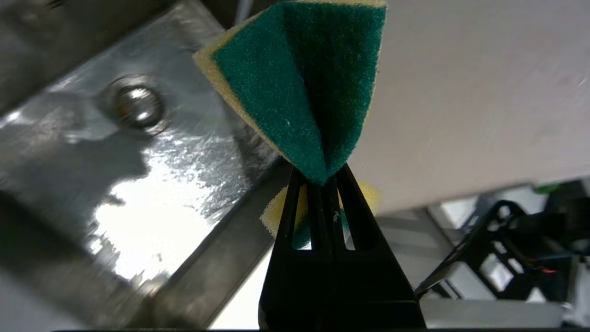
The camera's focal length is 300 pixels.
[request] How far does point <482, 255> lie from the point of view of this shot?
[reply] Roughly 55.5 cm
[request] Work out how far point <477, 257> is from the camera's viewpoint.
[reply] Roughly 55.2 cm
[request] Is point <510, 257> in excess of 100 cm from the lens? Answer yes or no.
[reply] No
[request] Work out how far point <498, 285> is from the camera's viewpoint.
[reply] Roughly 55.3 cm
[request] Straight-line distance, point <464, 293> to point <515, 228>?
[reply] Roughly 15.5 cm
[request] What's the camera's distance to point <515, 228>?
[reply] Roughly 54.7 cm
[request] Point <477, 257> is how far from point <510, 257>?
[reply] Roughly 6.8 cm
